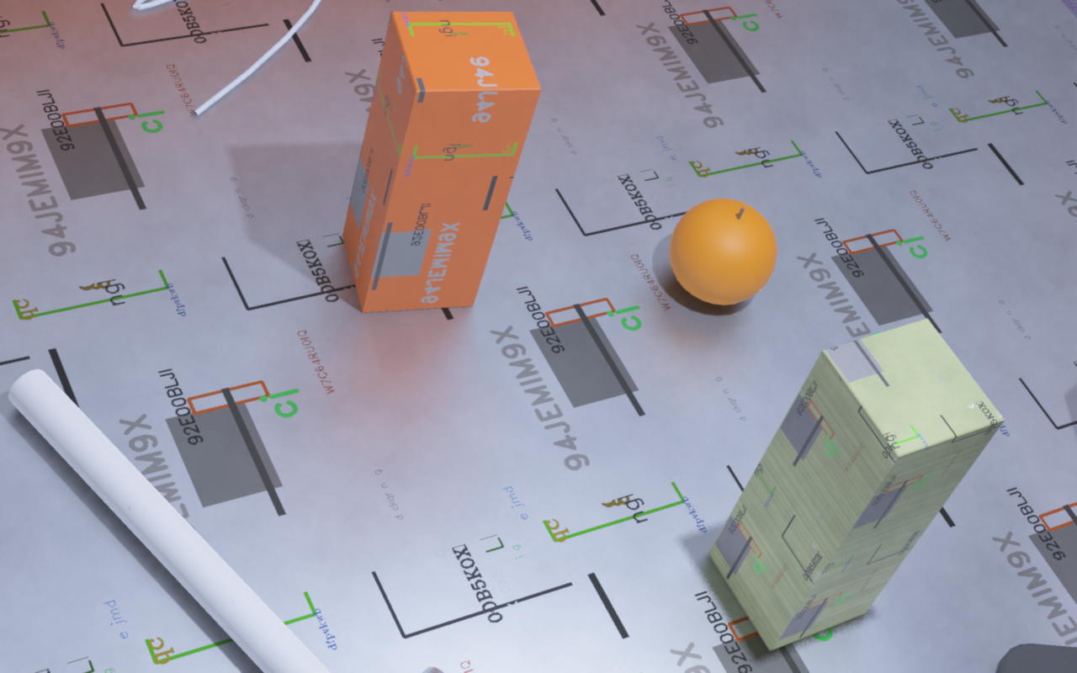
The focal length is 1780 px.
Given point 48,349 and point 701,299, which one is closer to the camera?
point 48,349

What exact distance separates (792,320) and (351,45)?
373 mm

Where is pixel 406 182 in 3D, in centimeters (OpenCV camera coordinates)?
(-7.7, -9.0, 104.0)

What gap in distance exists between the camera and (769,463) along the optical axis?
990mm

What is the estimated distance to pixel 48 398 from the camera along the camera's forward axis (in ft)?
3.29

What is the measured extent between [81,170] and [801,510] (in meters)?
0.51

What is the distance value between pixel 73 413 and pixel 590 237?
0.38m

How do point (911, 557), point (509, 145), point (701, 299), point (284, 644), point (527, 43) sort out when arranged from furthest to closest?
1. point (527, 43)
2. point (701, 299)
3. point (911, 557)
4. point (509, 145)
5. point (284, 644)

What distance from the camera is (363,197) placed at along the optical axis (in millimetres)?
1106

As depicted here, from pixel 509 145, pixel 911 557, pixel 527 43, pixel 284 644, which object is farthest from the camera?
pixel 527 43

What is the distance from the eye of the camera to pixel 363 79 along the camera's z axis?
1262 millimetres

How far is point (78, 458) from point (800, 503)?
0.40 meters

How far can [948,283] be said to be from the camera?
1.27 meters

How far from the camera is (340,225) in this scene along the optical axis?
46.04 inches

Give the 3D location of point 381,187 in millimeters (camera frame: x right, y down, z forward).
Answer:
(-94, -89, 1063)

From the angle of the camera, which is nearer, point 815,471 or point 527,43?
point 815,471

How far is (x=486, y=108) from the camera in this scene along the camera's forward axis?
1.01 metres

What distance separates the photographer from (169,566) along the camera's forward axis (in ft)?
3.16

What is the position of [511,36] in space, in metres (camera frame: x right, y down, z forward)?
(-0.015, -0.173, 1.029)

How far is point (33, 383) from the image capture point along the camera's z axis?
1.00 meters

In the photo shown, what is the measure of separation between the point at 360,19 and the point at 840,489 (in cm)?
55.9

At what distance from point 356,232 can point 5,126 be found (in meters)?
0.24
